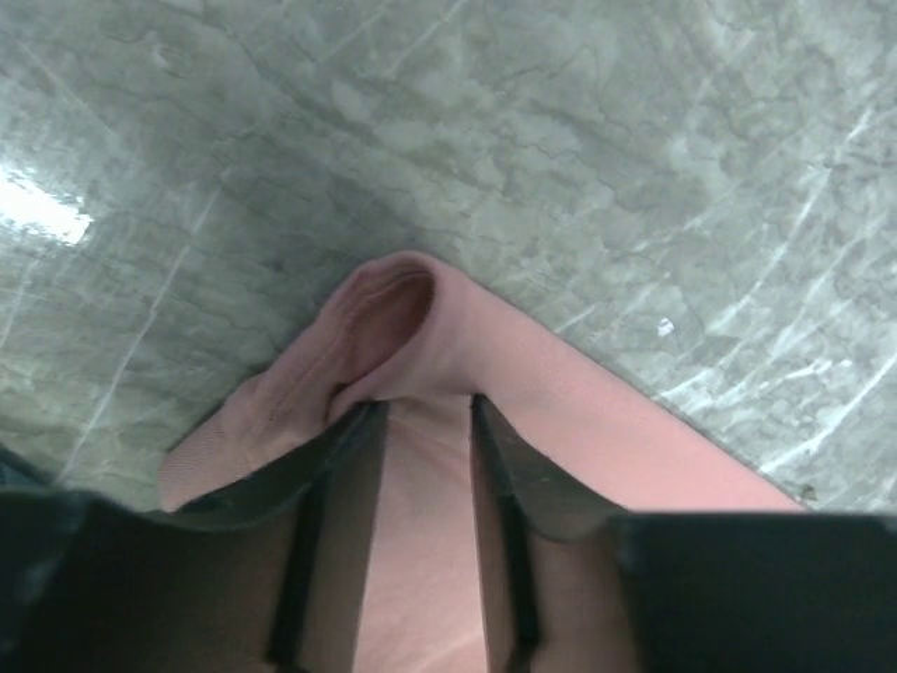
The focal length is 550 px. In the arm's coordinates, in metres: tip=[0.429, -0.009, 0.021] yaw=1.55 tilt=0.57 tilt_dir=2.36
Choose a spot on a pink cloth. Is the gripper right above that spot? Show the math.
Pink cloth: at (409, 332)
Spot straight below the gripper: (421, 400)
Error right in the picture ~ -0.003 m
Error up in the picture ~ 0.022 m
Picture right, in the arm's axes = (cos(yaw), sin(yaw)) = (cos(1.55), sin(1.55)) = (0.021, 1.000)
Picture up, in the arm's axes = (-sin(yaw), cos(yaw)) = (-1.000, 0.021)
Move = error right * picture right + error up * picture up = -0.003 * (0.021, 1.000) + 0.022 * (-1.000, 0.021) = (-0.022, -0.003) m
Target = tip + move = (0.429, -0.009) + (-0.022, -0.003) = (0.407, -0.012) m
Distance to move = sqrt((-0.022)**2 + (-0.003)**2) = 0.022 m
Lined up (within 0.02 m)? 0.022 >= 0.02, so no
